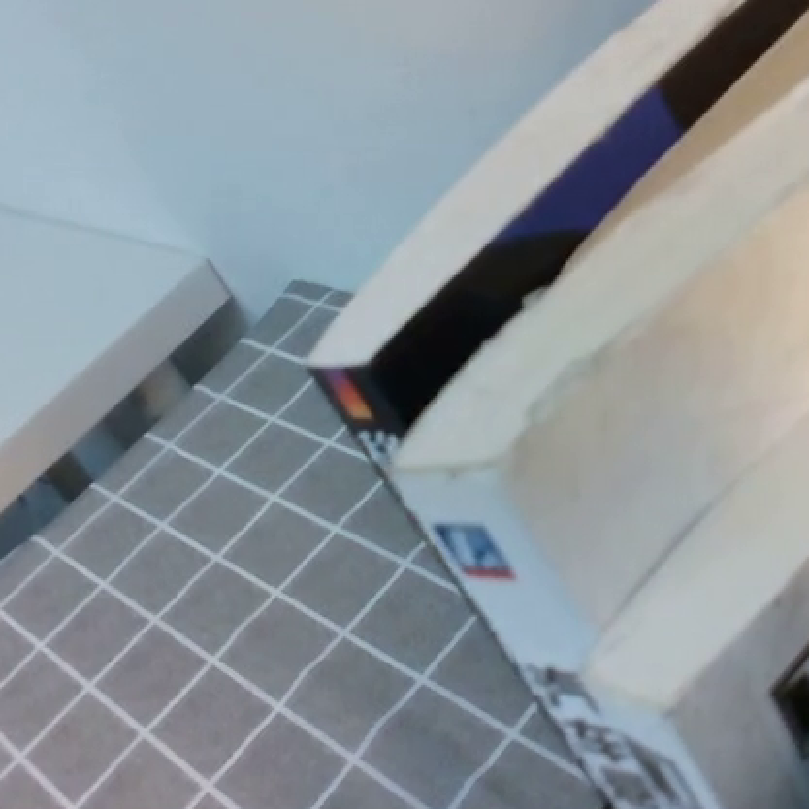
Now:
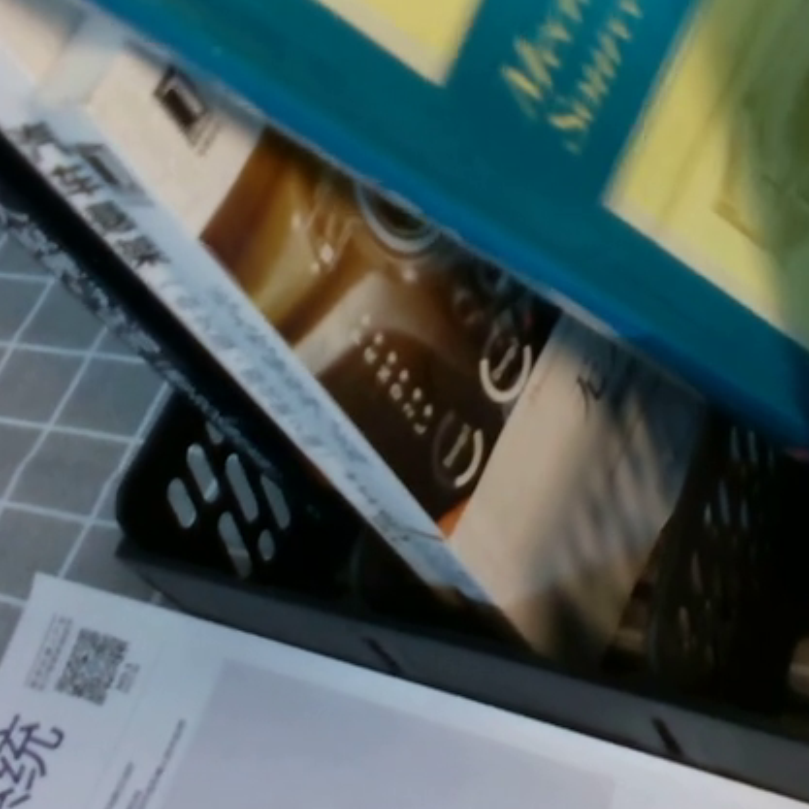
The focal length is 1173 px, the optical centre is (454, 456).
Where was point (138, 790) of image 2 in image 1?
out of view
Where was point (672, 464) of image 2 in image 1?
out of view
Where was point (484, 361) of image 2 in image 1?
out of view
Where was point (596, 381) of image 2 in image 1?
out of view
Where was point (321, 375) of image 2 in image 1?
out of view
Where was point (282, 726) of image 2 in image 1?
out of view
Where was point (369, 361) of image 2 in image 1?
out of view
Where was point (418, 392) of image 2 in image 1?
out of view
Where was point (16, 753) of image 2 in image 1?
out of view
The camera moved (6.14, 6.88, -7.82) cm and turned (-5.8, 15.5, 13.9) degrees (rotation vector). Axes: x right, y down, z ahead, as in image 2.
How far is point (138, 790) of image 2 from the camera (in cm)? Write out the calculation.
Match in image 1: out of view, so can't triangulate
Depth ≈ 35.4 cm
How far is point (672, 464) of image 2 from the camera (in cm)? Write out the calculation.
Match in image 1: out of view, so can't triangulate
Depth ≈ 38.2 cm
